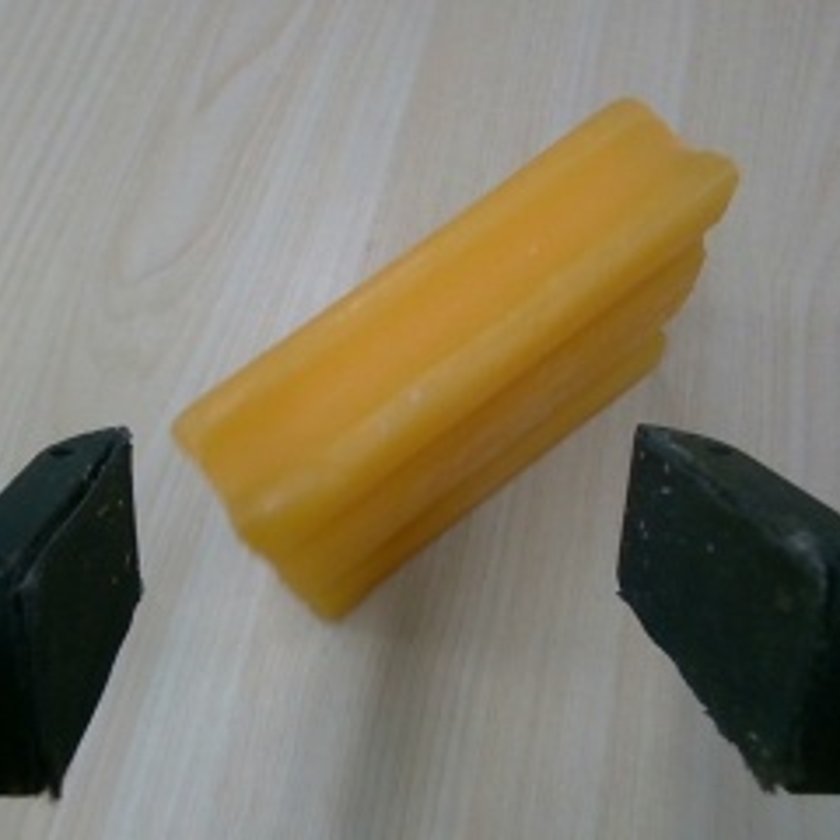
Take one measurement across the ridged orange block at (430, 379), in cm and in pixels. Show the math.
Physical span ≈ 10.3 cm
Edge pixels: (241, 530), (713, 155)
Span in pixels = √((713 - 241)² + (530 - 155)²) = 603 px
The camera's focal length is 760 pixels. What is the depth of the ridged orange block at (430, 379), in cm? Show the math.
Depth = focal length × physical span / span in pixels = 760 × 10.3 / 603 = 13.0 cm
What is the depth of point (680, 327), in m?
0.20
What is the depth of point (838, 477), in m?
0.17
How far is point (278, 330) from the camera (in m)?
0.22
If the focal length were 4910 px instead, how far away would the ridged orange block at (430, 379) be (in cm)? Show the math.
Depth = focal length × physical span / span in pixels = 4910 × 10.3 / 603 = 83.9 cm
